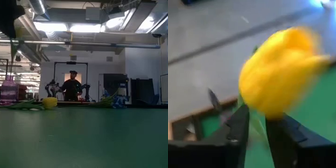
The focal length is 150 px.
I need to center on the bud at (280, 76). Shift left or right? right
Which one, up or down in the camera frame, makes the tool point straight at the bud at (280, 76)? up
